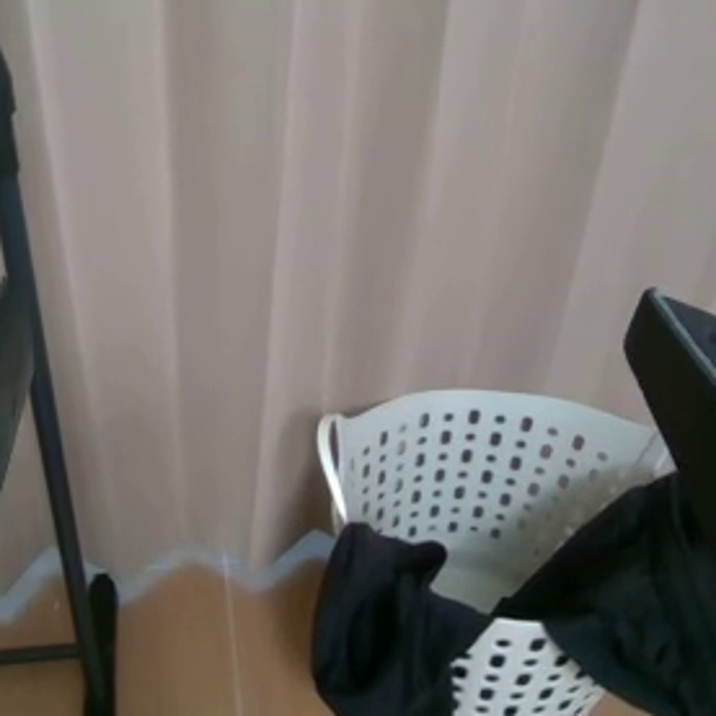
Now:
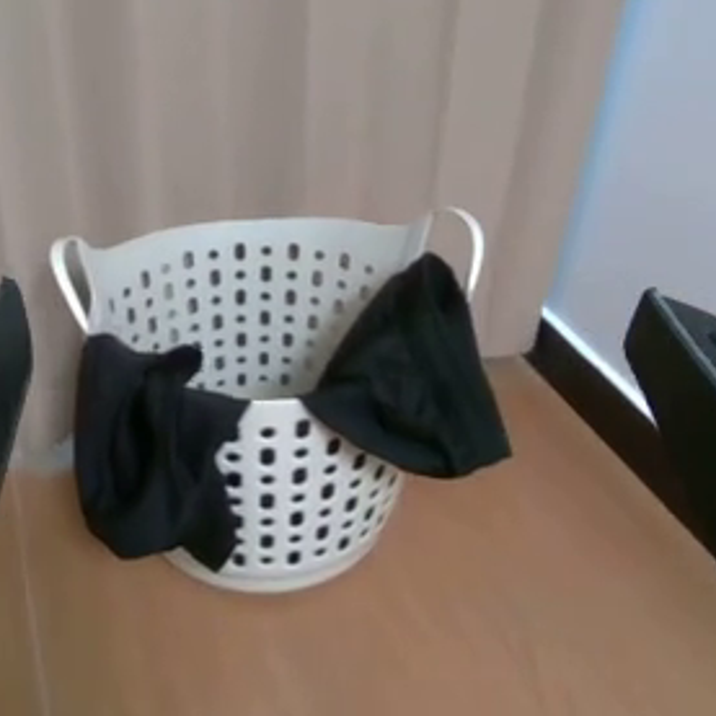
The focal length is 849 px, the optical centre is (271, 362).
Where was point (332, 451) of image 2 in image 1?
[558, 664]
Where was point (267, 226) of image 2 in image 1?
[505, 398]
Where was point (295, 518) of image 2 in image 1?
[510, 710]
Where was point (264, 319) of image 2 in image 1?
[486, 478]
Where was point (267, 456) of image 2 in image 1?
[497, 660]
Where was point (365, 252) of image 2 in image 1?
[602, 440]
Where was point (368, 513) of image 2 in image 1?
[577, 710]
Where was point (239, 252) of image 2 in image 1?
[473, 417]
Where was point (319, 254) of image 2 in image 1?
[552, 431]
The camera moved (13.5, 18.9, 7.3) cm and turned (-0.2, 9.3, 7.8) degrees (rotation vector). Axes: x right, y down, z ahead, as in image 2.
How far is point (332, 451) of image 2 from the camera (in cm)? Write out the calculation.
Same point in image 1: (558, 664)
Lens distortion: small
Without the rotation = (558, 664) rotated by (0.2, -9.3, -7.8) degrees = (447, 617)
Parallax in y = 617 - 451 = 166 px
Pixels from centre = 617 - 362 = 255 px
Depth = (focal length × move down - pixels from centre × move ahead) / parallax = (849 × 18.9 - 255 × 7.3) / 166 = (16046.1 - 1861.5) / 166 = 14184.6 / 166 = 85.4 cm
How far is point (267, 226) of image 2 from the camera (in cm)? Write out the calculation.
Same point in image 1: (505, 398)
Lens distortion: small
Without the rotation = (505, 398) rotated by (0.2, -9.3, -7.8) degrees = (365, 372)
Parallax in y = 372 - 226 = 146 px
Pixels from centre = 372 - 362 = 10 px
Depth = (focal length × move down - pixels from centre × move ahead) / parallax = (849 × 18.9 - 10 × 7.3) / 146 = (16046.1 - 73) / 146 = 15973.1 / 146 = 109.4 cm
